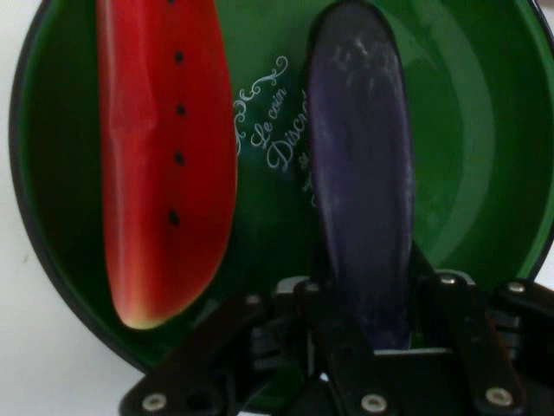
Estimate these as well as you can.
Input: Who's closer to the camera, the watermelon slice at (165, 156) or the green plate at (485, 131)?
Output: Between the watermelon slice at (165, 156) and the green plate at (485, 131), the one more in the foreground is the watermelon slice.
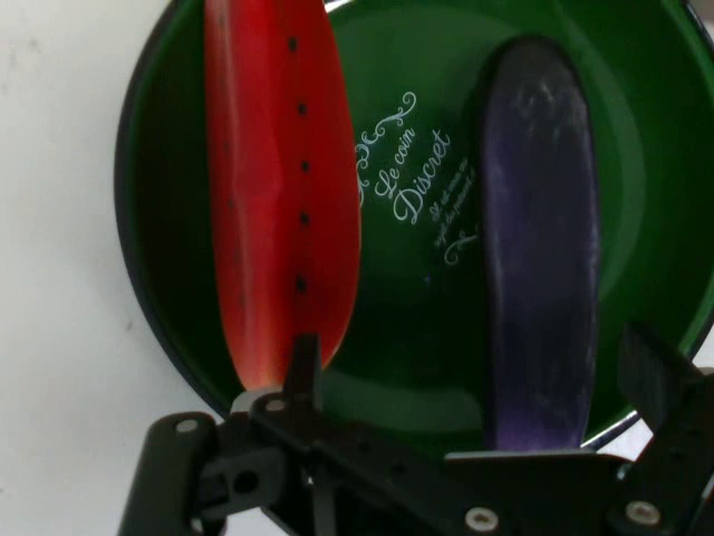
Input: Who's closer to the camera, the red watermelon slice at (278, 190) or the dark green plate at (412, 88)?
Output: Between the red watermelon slice at (278, 190) and the dark green plate at (412, 88), the one more in the foreground is the red watermelon slice.
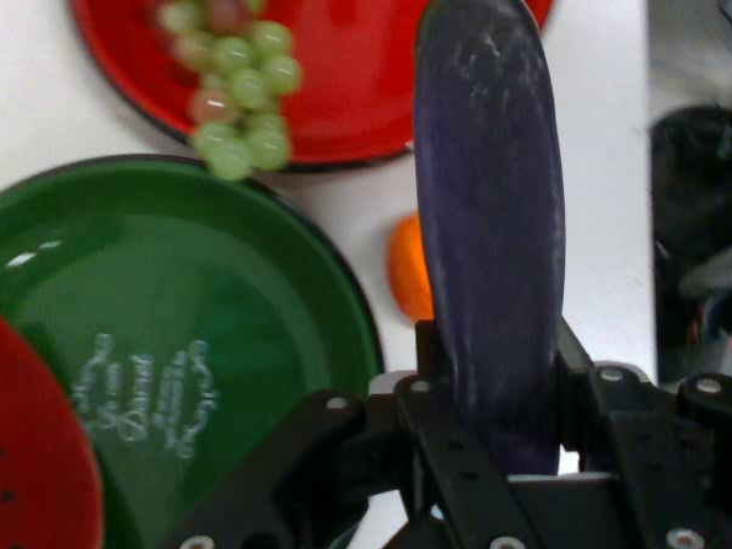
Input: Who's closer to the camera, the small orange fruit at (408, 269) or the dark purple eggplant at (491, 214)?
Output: Between the small orange fruit at (408, 269) and the dark purple eggplant at (491, 214), the one more in the foreground is the dark purple eggplant.
